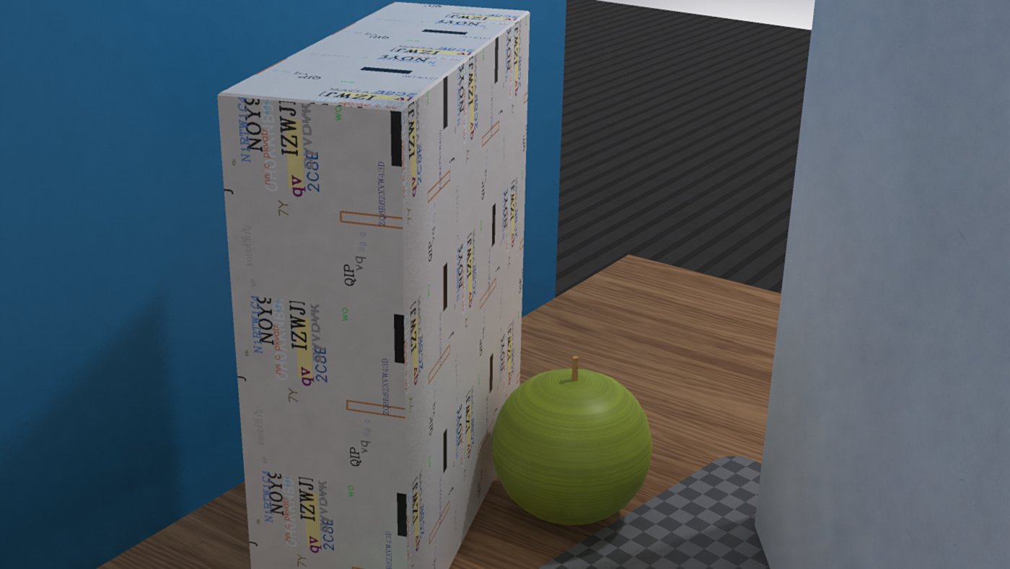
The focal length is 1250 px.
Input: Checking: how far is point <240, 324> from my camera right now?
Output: 41.1 cm
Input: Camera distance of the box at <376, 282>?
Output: 39.2 cm
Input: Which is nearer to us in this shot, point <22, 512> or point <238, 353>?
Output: point <238, 353>
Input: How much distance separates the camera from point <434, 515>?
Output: 45.9 cm
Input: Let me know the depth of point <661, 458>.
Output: 57.5 cm
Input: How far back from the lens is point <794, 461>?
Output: 45.9 cm
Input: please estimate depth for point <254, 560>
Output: 44.7 cm
